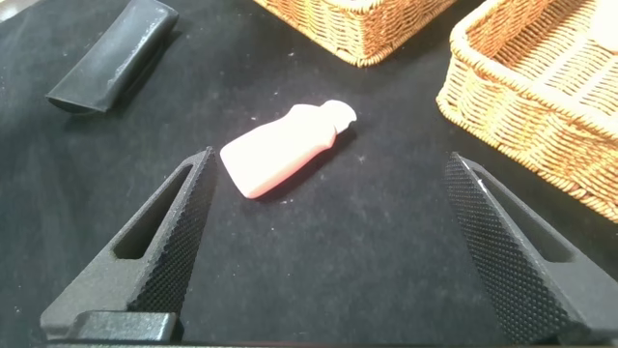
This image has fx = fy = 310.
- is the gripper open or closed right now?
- open
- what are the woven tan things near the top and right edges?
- wicker baskets
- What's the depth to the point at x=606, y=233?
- Approximately 202 mm.
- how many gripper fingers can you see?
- two
